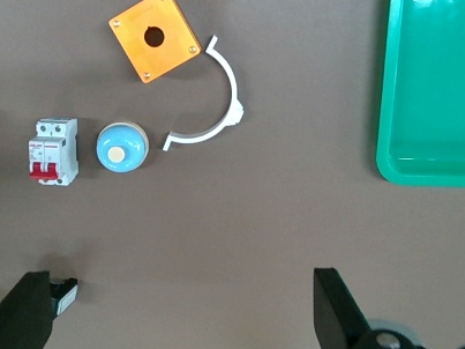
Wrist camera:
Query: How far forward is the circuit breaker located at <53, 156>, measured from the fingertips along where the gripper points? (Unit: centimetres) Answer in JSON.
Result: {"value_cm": 34.6}
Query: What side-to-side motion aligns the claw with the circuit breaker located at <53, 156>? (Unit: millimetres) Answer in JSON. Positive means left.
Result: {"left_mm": 166}
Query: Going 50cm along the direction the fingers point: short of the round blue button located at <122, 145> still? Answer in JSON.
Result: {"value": false}
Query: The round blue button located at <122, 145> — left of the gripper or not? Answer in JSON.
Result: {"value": true}
